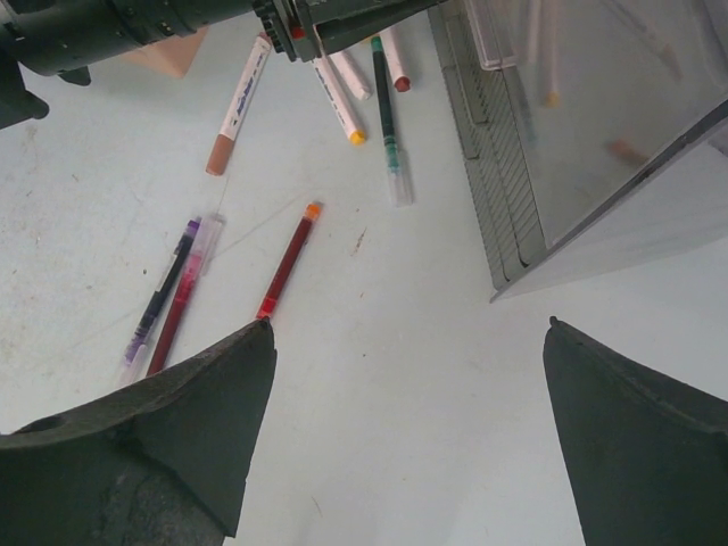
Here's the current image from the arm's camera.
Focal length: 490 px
Camera-to-pixel (304, 230) range?
375 millimetres
Tell me which of pixel (702, 292) and pixel (26, 278) sits nearer to the lens.
Pixel (702, 292)
Tell me how far into the scene pixel (423, 488) sits, measured from the camera.
339 millimetres
